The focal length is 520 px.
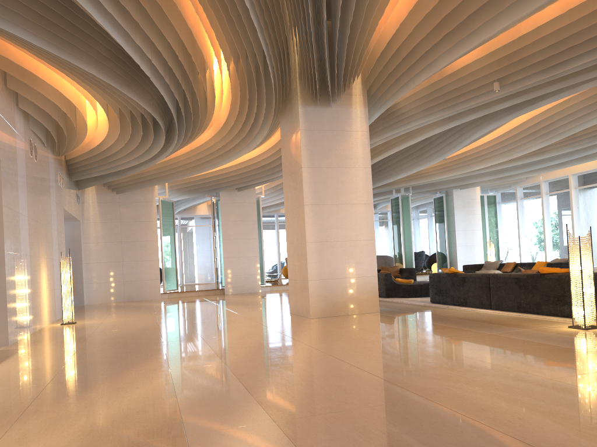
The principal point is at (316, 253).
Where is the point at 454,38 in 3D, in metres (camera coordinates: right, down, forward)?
(1.75, -2.72, 6.54)

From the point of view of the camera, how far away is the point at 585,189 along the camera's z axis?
1771cm

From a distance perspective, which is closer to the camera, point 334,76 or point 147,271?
point 334,76

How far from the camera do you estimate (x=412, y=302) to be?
1031 cm

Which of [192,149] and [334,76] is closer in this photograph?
[334,76]

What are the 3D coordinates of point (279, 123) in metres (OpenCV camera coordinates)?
(-0.76, -2.69, 10.70)

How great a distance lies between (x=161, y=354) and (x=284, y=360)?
5.30ft

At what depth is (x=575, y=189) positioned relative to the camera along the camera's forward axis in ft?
59.1

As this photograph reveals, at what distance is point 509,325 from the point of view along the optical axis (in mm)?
6446

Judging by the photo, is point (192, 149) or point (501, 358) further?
point (192, 149)

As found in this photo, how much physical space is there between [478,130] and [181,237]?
54.3 feet

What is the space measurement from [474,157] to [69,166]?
1140 cm

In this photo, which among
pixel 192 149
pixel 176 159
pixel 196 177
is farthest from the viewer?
pixel 196 177

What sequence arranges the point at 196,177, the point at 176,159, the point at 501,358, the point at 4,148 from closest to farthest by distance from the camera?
the point at 501,358 → the point at 4,148 → the point at 176,159 → the point at 196,177

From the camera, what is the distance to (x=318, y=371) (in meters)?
4.34

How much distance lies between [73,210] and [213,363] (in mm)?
11438

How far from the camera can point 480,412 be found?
2.96 meters

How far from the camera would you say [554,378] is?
12.0ft

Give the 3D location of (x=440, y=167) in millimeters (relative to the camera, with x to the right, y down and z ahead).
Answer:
(4017, -2769, 16742)

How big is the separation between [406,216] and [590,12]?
14019 mm

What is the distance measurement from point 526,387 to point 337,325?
4.12 metres

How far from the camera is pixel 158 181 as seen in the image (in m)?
15.4

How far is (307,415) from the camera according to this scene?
3080mm
